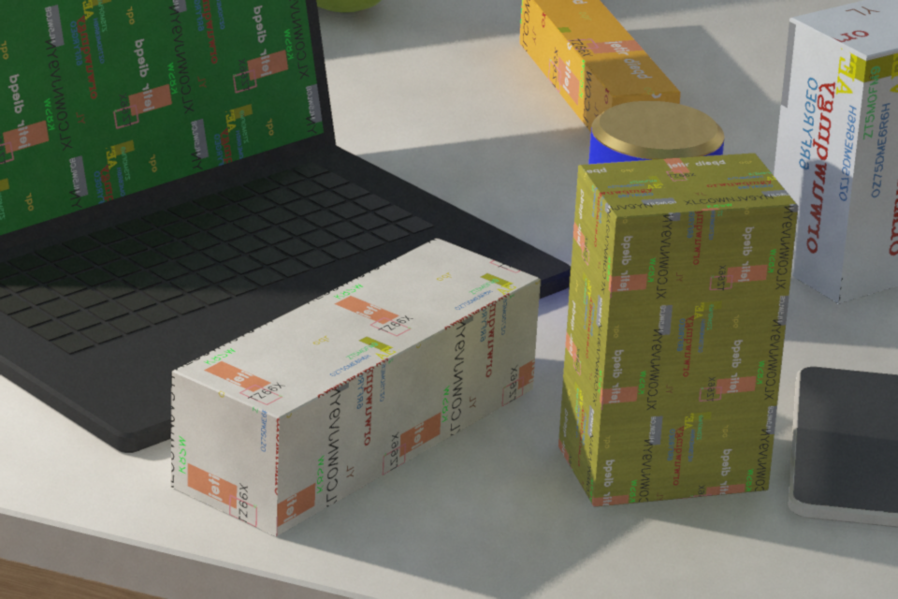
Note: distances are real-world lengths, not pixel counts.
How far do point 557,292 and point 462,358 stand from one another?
0.184m

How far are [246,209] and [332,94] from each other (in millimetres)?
209

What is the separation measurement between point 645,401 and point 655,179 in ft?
0.364

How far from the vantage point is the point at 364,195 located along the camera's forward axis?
76.46 inches

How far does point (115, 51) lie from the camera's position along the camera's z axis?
188.8 cm

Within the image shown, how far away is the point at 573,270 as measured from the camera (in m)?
1.654

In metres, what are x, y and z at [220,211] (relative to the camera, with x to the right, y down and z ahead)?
(-0.134, -0.051, 1.911)

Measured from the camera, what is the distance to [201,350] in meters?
1.758

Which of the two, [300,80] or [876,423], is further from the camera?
[300,80]

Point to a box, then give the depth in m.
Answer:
(352, 385), 1.621 m

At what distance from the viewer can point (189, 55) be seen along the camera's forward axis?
1.924 m

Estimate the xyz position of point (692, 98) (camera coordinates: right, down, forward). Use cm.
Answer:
(15.9, -13.1, 212.7)

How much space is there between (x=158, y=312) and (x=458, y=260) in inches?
6.87

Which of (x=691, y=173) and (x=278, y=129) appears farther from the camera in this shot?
(x=278, y=129)

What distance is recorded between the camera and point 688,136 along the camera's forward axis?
180.0 centimetres

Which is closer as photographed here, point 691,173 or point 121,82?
point 691,173

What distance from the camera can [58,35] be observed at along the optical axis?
6.104 ft

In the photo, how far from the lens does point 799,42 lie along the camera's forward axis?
6.053ft
